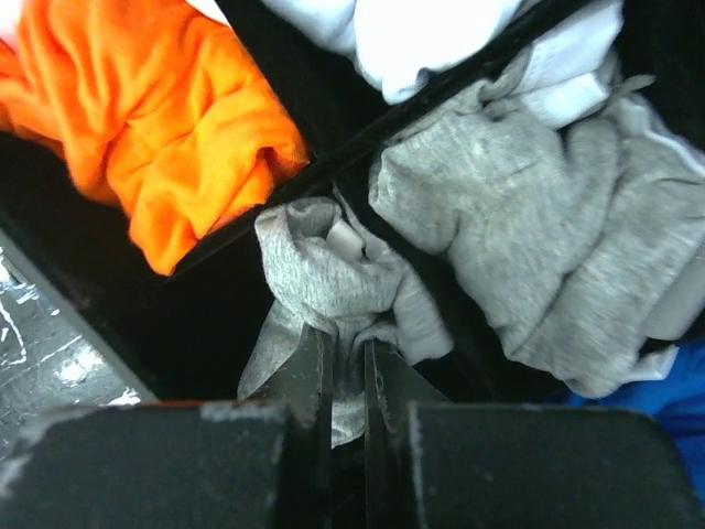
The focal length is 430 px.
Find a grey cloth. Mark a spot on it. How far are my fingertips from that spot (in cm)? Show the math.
Where the fingertips would meet: at (351, 325), depth ≈ 14.9 cm
Grey cloth: at (566, 231), depth ≈ 10.2 cm
Forward = object depth - fingertip depth = 10.2 - 14.9 = -4.7 cm
Right of the fingertips ≈ 5.1 cm
Down from the fingertips ≈ -2.8 cm
Total distance = sqrt(forward^2 + right^2 + down^2) = sqrt((-4.7)^2 + 5.1^2 + (-2.8)^2) = 7.5 cm
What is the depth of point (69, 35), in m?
0.10
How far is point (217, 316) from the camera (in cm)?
15.2
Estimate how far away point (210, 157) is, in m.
0.11
